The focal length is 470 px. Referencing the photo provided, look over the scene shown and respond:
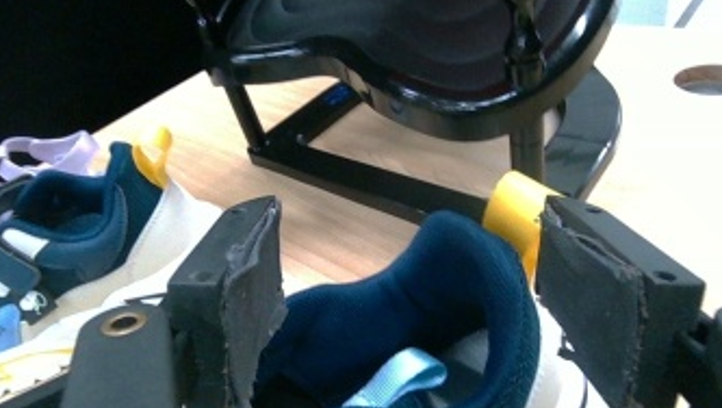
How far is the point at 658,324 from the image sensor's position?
0.070 metres

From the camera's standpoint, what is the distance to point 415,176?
345 millimetres

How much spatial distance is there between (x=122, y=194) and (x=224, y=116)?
277mm

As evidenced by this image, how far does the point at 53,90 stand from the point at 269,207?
2.234 feet

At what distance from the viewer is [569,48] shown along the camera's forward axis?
0.649 feet

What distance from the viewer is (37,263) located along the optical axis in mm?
246

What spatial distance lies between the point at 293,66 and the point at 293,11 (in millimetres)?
60

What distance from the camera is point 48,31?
2.001 feet

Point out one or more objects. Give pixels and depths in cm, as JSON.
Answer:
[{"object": "black stand", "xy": [421, 16], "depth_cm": 25.9}]

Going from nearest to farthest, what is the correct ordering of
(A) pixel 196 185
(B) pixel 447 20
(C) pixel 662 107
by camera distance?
(B) pixel 447 20 → (C) pixel 662 107 → (A) pixel 196 185

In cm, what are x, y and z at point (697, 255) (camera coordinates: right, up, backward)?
(17.3, -2.6, -23.7)

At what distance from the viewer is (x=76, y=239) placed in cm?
24.5

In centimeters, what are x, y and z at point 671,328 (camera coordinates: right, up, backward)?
(4.7, -1.9, -7.0)

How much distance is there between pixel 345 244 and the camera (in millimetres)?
308

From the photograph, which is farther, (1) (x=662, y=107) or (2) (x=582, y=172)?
(1) (x=662, y=107)

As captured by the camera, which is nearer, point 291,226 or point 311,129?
point 291,226

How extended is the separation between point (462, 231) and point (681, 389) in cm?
8.0

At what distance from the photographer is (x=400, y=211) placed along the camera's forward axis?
0.311m
